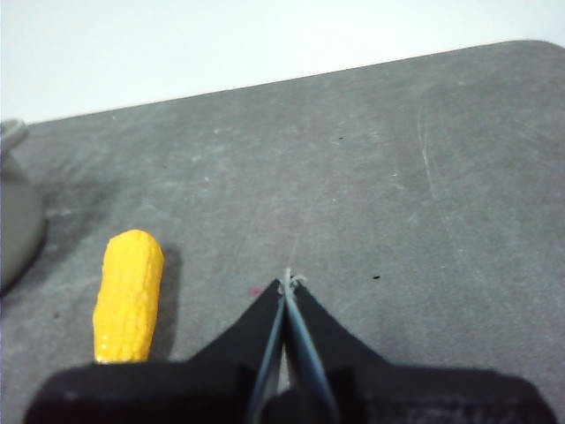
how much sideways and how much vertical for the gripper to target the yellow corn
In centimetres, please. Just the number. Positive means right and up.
[-10.4, -8.2]
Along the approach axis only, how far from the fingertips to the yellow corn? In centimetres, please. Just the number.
9.7
